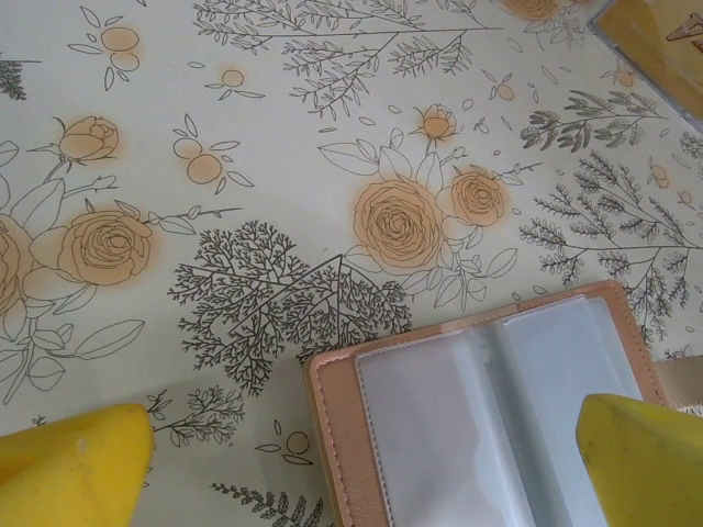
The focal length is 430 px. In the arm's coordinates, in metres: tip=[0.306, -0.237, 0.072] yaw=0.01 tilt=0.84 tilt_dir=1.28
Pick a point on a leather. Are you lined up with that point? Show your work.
Leather: at (331, 372)
Going straight down, the gripper lands at: (318, 419)
Error right in the picture ~ 0.004 m
Error up in the picture ~ 0.014 m
Picture right, in the arm's axes = (cos(yaw), sin(yaw)) = (cos(0.01), sin(0.01)) = (1.000, 0.010)
Picture up, in the arm's axes = (-sin(yaw), cos(yaw)) = (-0.010, 1.000)
Move = error right * picture right + error up * picture up = 0.004 * (1.000, 0.010) + 0.014 * (-0.010, 1.000) = (0.004, 0.014) m
Goal = tip + move = (0.306, -0.237) + (0.004, 0.014) = (0.310, -0.223) m
Length of the move = sqrt(0.004**2 + 0.014**2) = 0.015 m
Lined up (within 0.02 m)? 0.015 < 0.02, so yes
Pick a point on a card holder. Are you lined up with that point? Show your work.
Card holder: at (447, 419)
Going straight down, the gripper lands at: (318, 419)
Error right in the picture ~ 0.050 m
Error up in the picture ~ -0.001 m
Picture right, in the arm's axes = (cos(yaw), sin(yaw)) = (cos(0.01), sin(0.01)) = (1.000, 0.010)
Picture up, in the arm's axes = (-sin(yaw), cos(yaw)) = (-0.010, 1.000)
Move = error right * picture right + error up * picture up = 0.050 * (1.000, 0.010) + (-0.001) * (-0.010, 1.000) = (0.050, -0.001) m
Goal = tip + move = (0.306, -0.237) + (0.050, -0.001) = (0.356, -0.238) m
Length of the move = sqrt(0.050**2 + (-0.001)**2) = 0.050 m
Lined up (within 0.02 m)? 0.050 >= 0.02, so no
